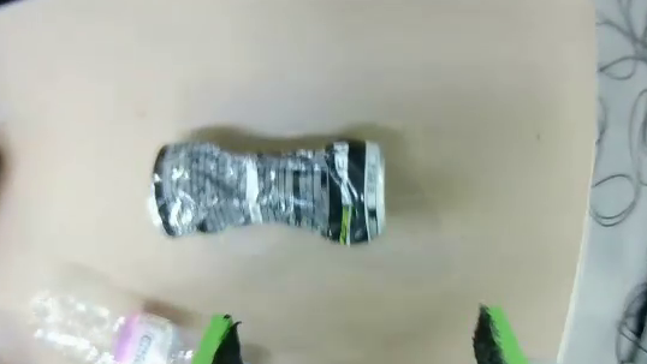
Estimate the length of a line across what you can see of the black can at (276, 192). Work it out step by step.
Real size ≈ 12.5 cm
Endpoints: (150, 192), (384, 192)
Size in the image = 384 - 150 = 234 px
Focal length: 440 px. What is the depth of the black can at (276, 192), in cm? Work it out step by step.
Depth = focal length * real size / size in the image = 440 * 12.5 / 234 = 23.5 cm
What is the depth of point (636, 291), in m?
1.218
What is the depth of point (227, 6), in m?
0.248
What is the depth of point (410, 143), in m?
0.270
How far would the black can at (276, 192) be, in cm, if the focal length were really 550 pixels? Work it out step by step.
Depth = focal length * real size / size in the image = 550 * 12.5 / 234 = 29.4 cm
